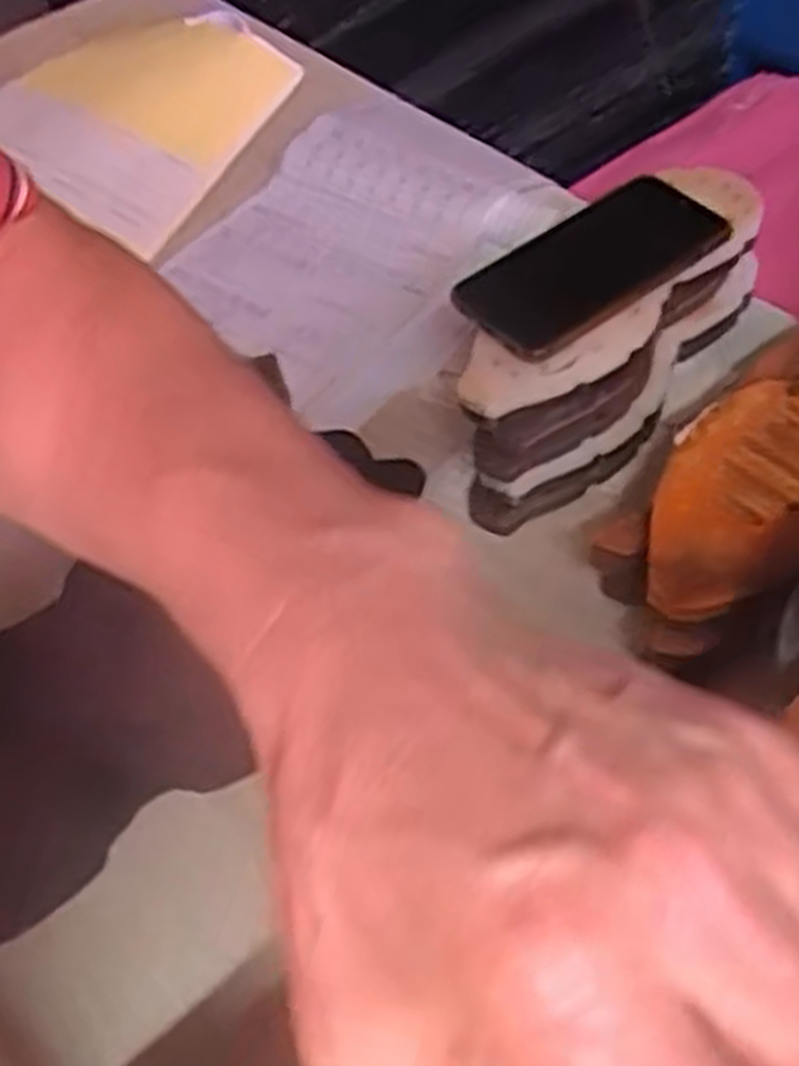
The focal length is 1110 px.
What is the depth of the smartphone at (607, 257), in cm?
65.0
